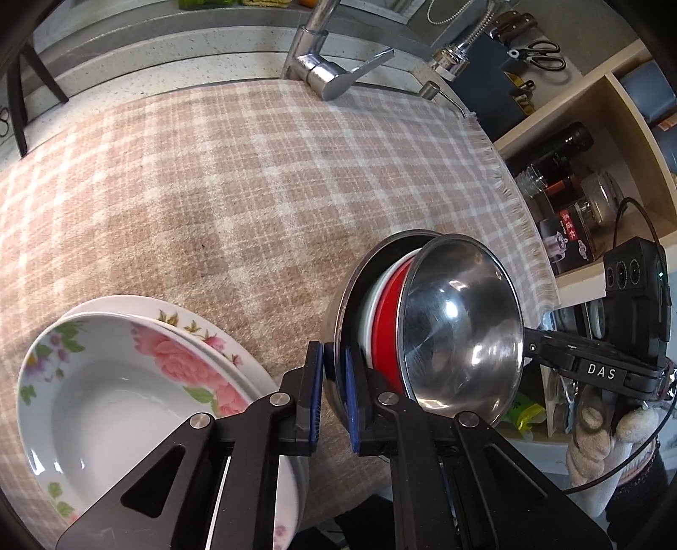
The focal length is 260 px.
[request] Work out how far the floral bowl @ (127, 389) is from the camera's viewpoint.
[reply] 10.0 cm.
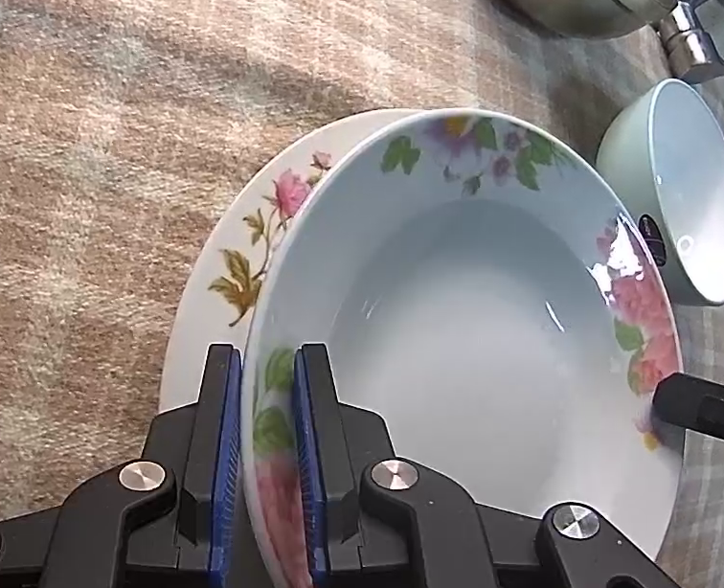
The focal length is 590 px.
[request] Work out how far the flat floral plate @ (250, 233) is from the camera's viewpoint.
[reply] 14.9 cm.
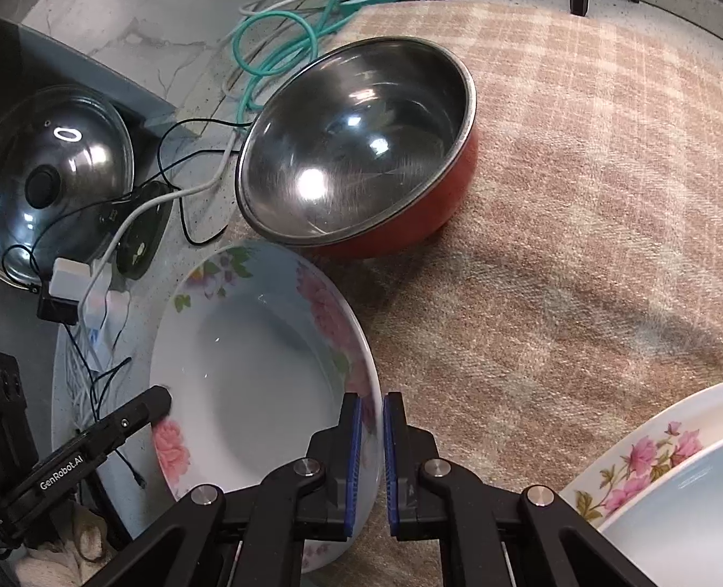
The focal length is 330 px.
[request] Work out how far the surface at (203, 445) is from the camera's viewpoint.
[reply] 18.5 cm.
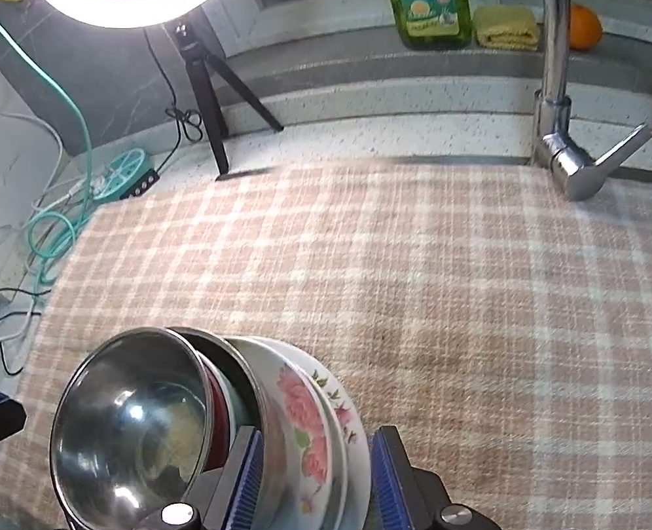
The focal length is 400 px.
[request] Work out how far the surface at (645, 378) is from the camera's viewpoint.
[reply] 21.0 cm.
